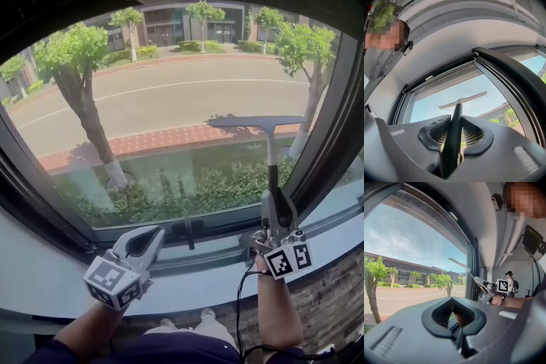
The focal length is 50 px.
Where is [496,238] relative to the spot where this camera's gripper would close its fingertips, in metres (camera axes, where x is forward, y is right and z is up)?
(0.369, 0.479, 0.436)

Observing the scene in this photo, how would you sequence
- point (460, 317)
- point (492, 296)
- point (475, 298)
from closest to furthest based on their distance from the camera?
point (460, 317)
point (492, 296)
point (475, 298)

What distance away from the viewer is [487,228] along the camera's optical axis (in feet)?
1.254

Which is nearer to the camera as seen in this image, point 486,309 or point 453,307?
point 486,309

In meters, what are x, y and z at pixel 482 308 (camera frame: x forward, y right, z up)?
(0.066, 0.041, -0.050)

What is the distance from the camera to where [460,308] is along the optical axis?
8.2 centimetres

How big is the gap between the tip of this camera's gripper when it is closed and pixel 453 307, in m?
0.022

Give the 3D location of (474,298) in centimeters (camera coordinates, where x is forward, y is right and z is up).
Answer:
(50.0, 20.0, -25.4)

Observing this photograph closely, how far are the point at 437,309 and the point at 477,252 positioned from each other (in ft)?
2.110

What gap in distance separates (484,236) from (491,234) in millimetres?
82

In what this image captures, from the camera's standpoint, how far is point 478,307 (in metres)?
0.069

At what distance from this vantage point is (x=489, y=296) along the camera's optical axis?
238 millimetres

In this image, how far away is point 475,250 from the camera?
1.833ft

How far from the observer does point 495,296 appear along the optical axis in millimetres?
223

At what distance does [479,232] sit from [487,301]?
60.0 centimetres

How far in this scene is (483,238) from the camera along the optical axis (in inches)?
20.48

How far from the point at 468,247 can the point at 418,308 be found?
2.109 ft

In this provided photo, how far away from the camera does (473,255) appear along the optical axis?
557 millimetres

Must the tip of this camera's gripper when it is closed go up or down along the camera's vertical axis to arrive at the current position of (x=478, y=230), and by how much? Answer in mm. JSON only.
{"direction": "up", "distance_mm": 464}

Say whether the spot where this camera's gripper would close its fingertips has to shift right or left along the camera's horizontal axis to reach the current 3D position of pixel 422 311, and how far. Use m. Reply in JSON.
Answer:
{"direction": "left", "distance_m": 0.039}

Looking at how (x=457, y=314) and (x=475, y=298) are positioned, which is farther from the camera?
(x=475, y=298)

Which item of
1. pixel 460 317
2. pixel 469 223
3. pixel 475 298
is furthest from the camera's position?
pixel 475 298

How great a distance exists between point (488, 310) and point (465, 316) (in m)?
0.036

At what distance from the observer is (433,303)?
7.7cm

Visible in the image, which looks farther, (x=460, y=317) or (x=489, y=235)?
(x=489, y=235)

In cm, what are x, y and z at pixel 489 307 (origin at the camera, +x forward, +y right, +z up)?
(6.4, 5.0, -5.0)

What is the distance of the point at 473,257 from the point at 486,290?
0.389 m
